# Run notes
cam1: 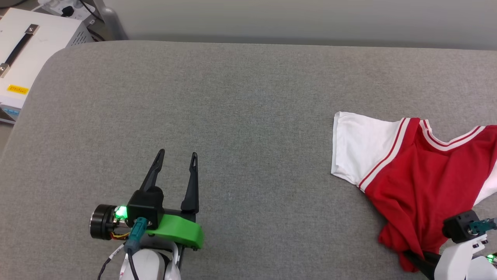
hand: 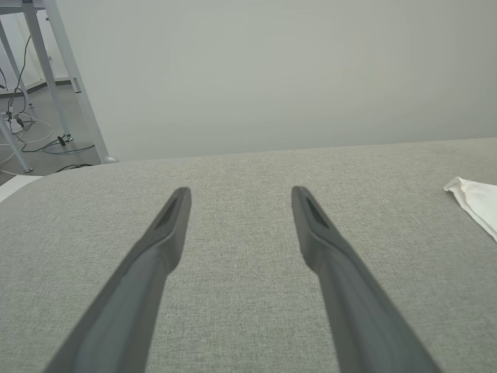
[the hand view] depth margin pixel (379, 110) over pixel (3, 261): 0.389 m
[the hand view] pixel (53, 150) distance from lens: 1.293 m
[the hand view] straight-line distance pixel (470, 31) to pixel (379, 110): 0.232 m
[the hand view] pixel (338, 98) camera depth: 0.605 m
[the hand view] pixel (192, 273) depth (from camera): 0.221 m
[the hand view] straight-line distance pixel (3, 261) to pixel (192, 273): 0.207 m
